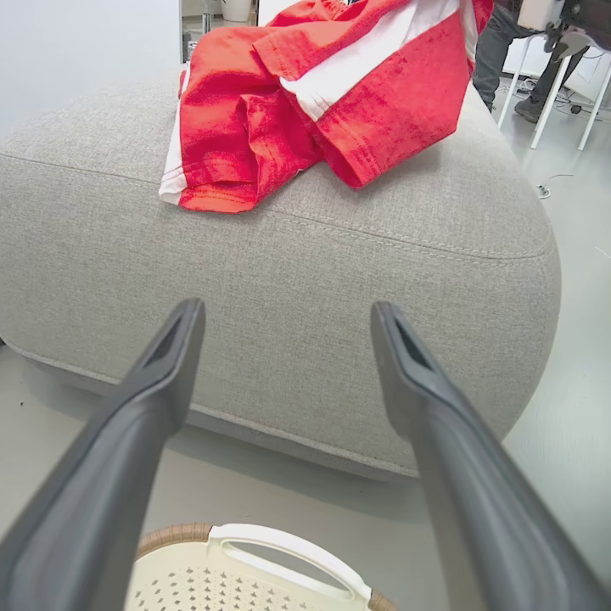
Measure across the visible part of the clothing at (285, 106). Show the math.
True size ≈ 21.8 cm
Edge pixels: (179, 106), (461, 106)
Apparent size = 461 − 179 = 282 px
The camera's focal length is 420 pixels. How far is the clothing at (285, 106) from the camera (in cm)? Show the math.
Distance from the camera = focal length × true size / apparent size = 420 × 21.8 / 282 = 32.5 cm
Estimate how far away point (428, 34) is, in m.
0.31
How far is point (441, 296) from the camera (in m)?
0.30
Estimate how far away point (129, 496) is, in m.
0.06
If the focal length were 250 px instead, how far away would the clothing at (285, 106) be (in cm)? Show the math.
Distance from the camera = focal length × true size / apparent size = 250 × 21.8 / 282 = 19.3 cm
